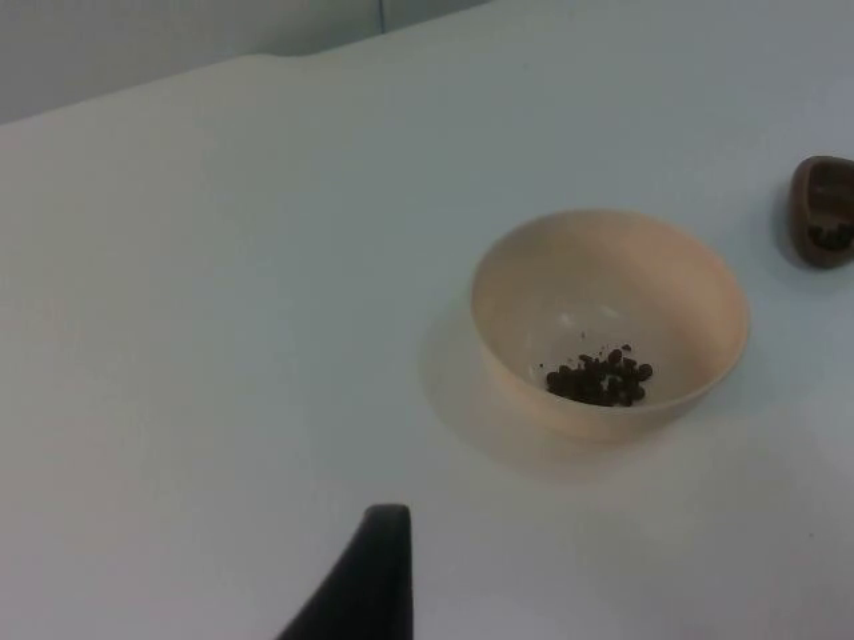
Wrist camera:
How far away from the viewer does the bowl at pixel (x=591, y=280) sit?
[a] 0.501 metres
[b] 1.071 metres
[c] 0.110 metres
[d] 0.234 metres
a
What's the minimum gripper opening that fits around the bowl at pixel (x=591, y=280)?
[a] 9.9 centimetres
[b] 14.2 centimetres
b
